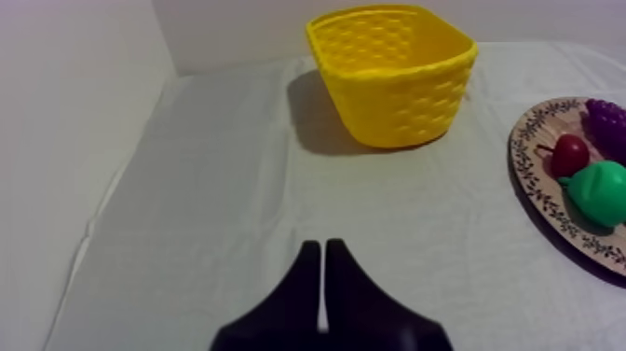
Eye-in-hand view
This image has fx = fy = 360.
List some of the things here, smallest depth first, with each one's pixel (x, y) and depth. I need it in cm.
1. green toy pepper: [598, 189]; 26.6 cm
2. red toy cherry: [570, 155]; 32.3 cm
3. yellow plastic basket: [395, 76]; 34.3 cm
4. purple toy grapes: [606, 119]; 34.7 cm
5. brown patterned plate: [544, 123]; 41.1 cm

